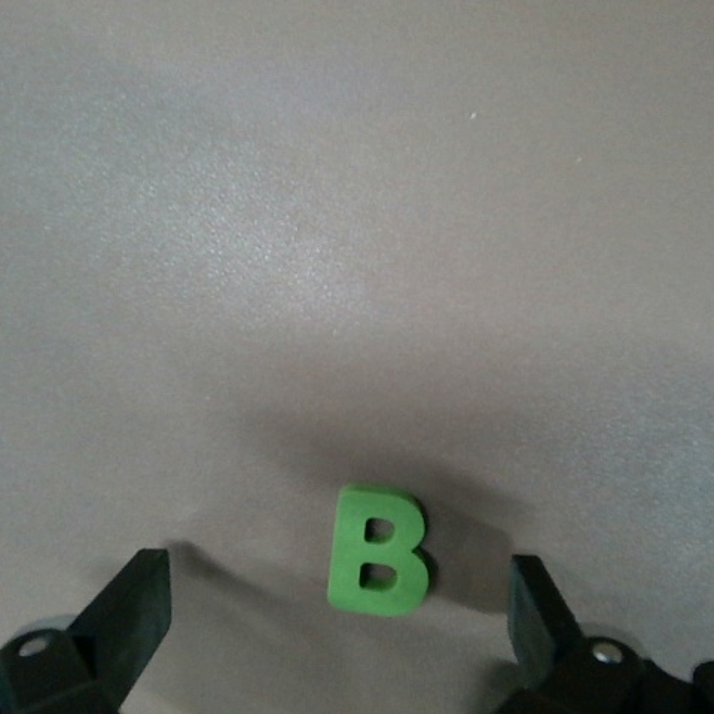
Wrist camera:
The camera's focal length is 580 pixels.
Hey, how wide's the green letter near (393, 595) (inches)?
0.9 inches
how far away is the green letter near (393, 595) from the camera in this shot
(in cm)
14.5 centimeters
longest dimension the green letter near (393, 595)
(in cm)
3.2 centimeters
